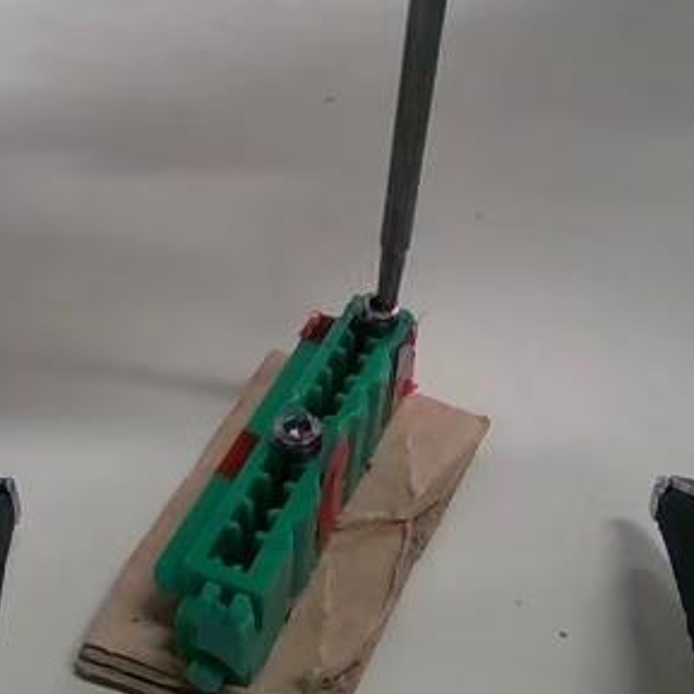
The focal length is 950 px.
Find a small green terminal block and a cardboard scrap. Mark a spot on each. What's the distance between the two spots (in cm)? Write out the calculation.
Small green terminal block: pixel (241, 560), depth ≈ 9.5 cm
Cardboard scrap: pixel (325, 647), depth ≈ 9.7 cm
Offset across the image ≈ 1.2 cm
Depth offset = 9.7 - 9.5 = 0.2 cm
Total distance = √(offset across the image² + depth offset²) = √(1.2² + 0.2²) = 1.2 cm
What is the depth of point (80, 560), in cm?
10.7
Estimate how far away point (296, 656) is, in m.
0.096
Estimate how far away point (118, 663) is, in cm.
9.6
